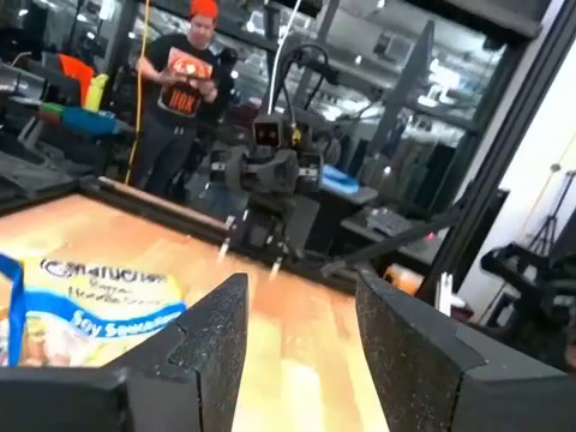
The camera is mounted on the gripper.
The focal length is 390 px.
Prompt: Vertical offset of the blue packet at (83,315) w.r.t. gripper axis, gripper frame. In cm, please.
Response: 8.6 centimeters down

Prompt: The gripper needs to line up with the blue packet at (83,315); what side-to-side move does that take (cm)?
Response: 12.7 centimeters left

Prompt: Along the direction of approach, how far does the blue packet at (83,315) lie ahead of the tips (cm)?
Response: 11.5 centimeters

